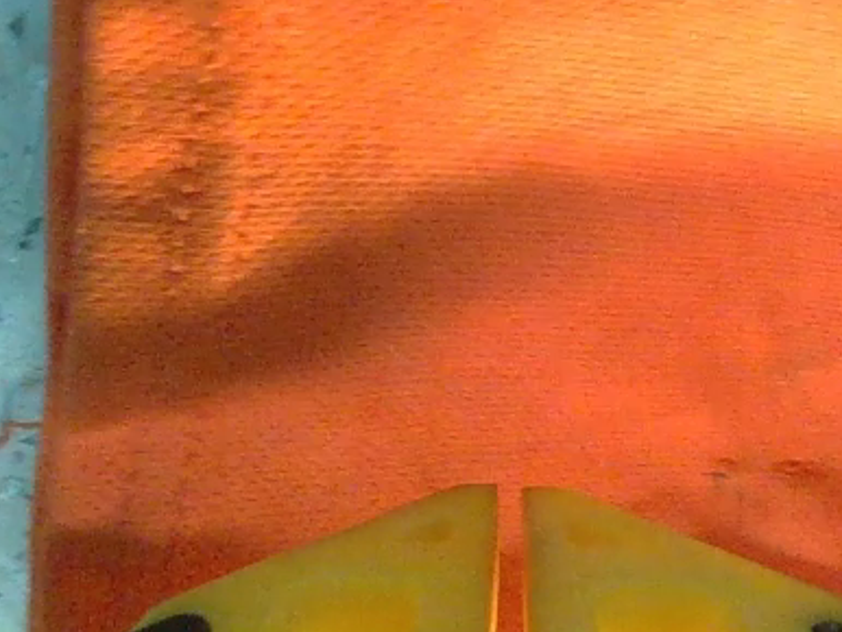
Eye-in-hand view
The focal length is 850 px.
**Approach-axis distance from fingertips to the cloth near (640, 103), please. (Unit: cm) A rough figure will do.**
Approx. 4 centimetres.

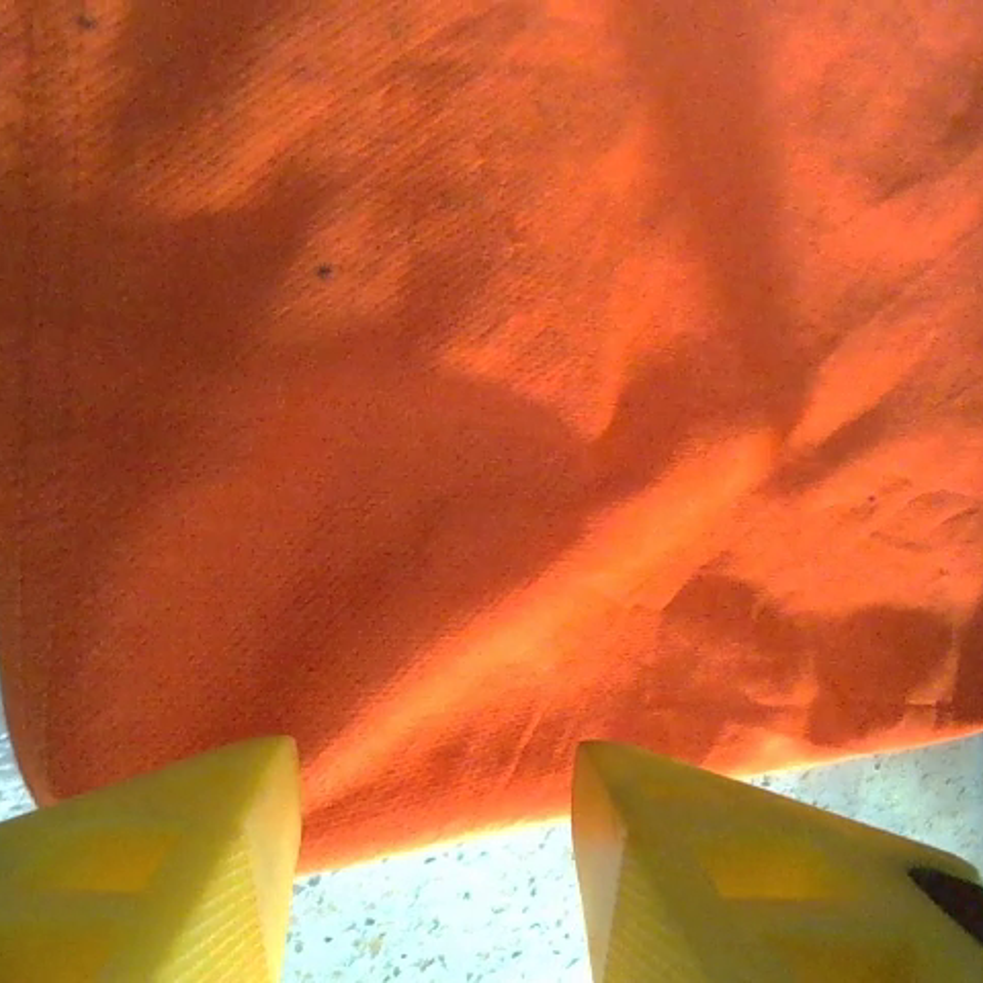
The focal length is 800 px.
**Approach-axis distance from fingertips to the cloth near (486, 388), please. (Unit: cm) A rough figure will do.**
Approx. 9 centimetres.

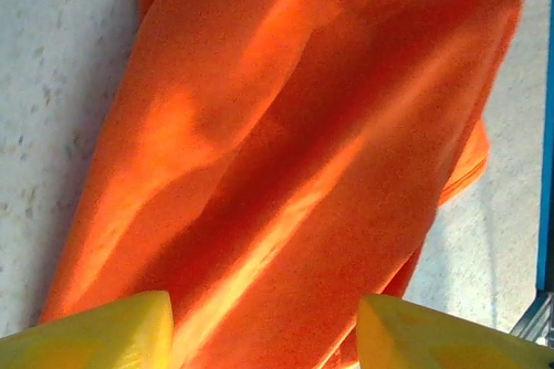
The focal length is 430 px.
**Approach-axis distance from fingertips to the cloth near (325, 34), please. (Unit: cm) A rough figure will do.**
Approx. 17 centimetres.

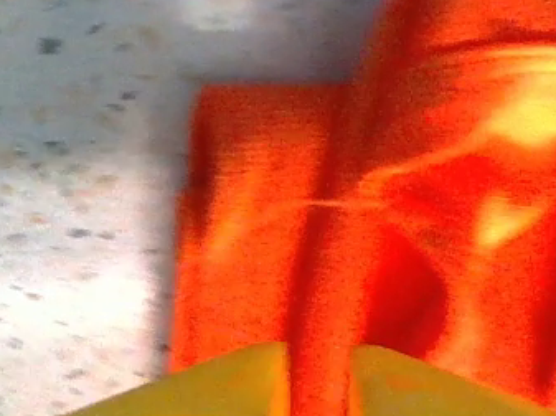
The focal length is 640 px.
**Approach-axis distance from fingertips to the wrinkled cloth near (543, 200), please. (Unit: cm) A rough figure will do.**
Approx. 5 centimetres.

